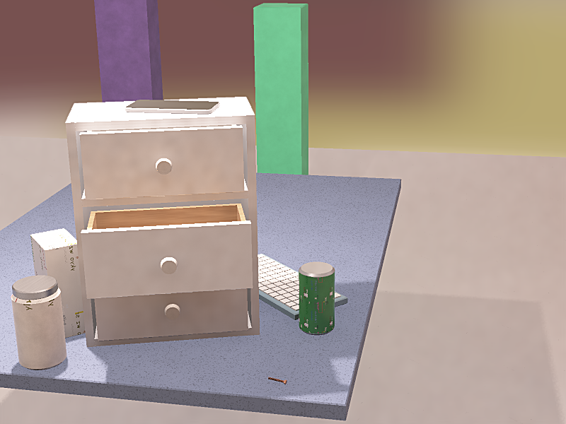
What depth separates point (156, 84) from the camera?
3.292 m

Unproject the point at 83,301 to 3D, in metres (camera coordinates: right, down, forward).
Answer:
(-0.353, 0.158, 1.531)

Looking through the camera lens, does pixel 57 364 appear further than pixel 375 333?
No

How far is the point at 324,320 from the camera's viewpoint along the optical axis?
5.191 ft

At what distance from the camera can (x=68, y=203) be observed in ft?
7.727

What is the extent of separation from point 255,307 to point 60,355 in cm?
35.1

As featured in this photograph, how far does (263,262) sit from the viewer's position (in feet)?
6.199

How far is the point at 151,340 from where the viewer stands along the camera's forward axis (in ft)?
5.163

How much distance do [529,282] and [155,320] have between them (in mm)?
2628

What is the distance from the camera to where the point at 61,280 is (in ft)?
5.117

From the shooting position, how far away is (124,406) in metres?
2.884

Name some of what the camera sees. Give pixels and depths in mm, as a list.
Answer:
- phone (172, 107): 1499 mm
- jar (38, 322): 1448 mm

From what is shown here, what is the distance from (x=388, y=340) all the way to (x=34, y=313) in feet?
6.767

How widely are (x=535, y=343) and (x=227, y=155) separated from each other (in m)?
2.166

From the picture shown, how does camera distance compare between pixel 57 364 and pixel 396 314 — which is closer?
pixel 57 364

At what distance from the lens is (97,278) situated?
139.0 centimetres

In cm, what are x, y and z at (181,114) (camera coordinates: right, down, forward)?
(-17.3, -16.7, 148.2)

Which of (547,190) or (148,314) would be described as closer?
(148,314)
